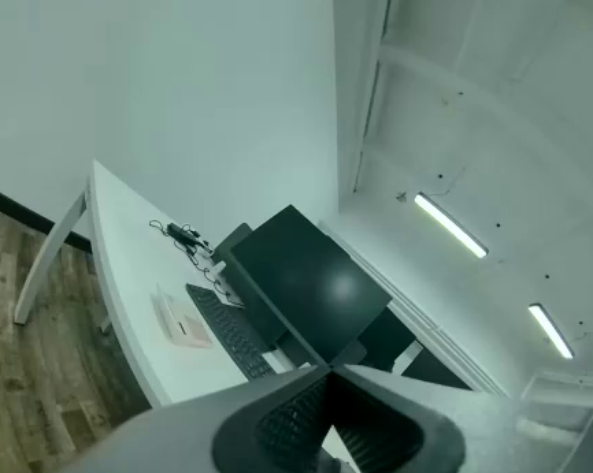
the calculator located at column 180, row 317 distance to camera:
35.6cm.
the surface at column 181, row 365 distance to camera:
28.5cm.
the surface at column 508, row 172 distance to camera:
148.0cm.
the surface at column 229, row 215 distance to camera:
192.5cm.
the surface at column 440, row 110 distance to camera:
181.8cm.
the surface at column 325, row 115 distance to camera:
192.3cm.
